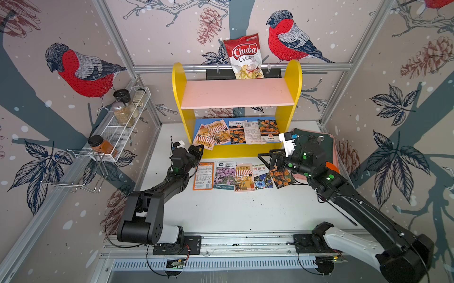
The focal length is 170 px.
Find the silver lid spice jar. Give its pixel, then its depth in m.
(122, 114), 0.725 m
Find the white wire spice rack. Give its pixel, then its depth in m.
(118, 126), 0.785 m
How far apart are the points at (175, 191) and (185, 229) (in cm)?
30.3
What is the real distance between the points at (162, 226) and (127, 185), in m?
0.564
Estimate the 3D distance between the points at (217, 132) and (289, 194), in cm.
50.7
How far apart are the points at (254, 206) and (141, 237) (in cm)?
55.6
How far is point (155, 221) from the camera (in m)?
0.440
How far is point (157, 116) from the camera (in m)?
1.231
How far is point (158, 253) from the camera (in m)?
0.728
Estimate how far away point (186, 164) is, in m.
0.724
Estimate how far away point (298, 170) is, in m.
0.617
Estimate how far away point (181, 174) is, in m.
0.715
